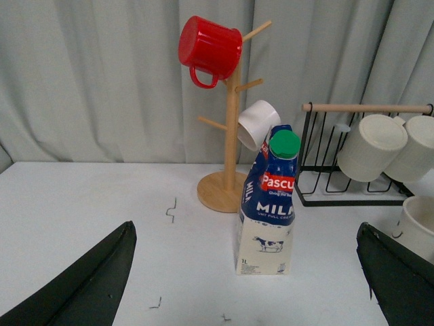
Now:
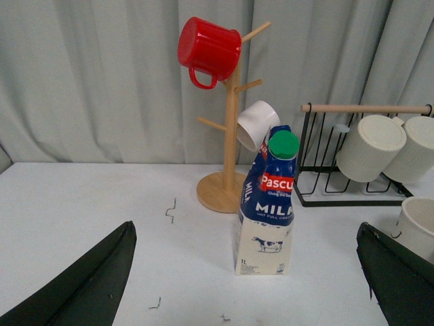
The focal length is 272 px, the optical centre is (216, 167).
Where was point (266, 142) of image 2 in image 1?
[267, 141]
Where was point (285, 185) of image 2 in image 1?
[286, 184]
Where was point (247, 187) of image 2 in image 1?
[248, 187]
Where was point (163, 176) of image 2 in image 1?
[164, 175]
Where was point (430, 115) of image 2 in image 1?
[431, 114]
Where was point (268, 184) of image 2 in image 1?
[269, 184]
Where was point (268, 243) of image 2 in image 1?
[269, 243]
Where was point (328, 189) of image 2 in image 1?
[329, 189]
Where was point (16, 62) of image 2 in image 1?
[16, 62]
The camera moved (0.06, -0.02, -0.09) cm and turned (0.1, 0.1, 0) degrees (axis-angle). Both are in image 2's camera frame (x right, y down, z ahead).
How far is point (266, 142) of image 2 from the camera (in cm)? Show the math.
In image 1: (267, 141)
Lens distortion: small
With the camera's turn undone = (267, 141) rotated by (-0.1, -0.1, 0) degrees = (267, 141)
Shift in x = 267 - 266 = 1 px, too small to triangulate
Estimated depth ≈ 32.7 cm
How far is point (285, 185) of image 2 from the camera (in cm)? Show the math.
In image 1: (286, 184)
Lens distortion: small
With the camera's turn undone = (286, 184) rotated by (-0.1, -0.1, 0) degrees = (286, 184)
Shift in x = 286 - 285 = 1 px, too small to triangulate
Estimated depth ≈ 28.8 cm
